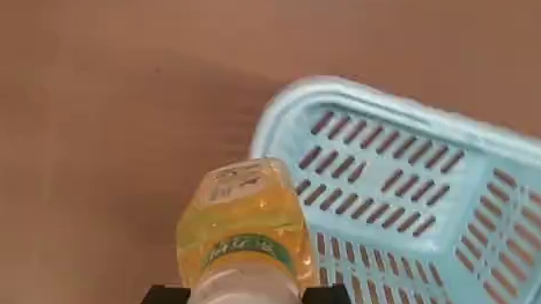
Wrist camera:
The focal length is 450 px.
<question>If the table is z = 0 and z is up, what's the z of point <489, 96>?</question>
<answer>0 cm</answer>
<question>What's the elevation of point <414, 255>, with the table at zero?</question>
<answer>2 cm</answer>
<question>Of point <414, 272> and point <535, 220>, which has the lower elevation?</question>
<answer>point <414, 272></answer>
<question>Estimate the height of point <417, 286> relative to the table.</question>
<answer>9 cm</answer>
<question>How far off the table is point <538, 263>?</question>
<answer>16 cm</answer>
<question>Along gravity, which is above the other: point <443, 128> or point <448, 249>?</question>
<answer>point <443, 128></answer>
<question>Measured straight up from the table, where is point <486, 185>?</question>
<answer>3 cm</answer>
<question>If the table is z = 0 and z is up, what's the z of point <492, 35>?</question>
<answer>0 cm</answer>
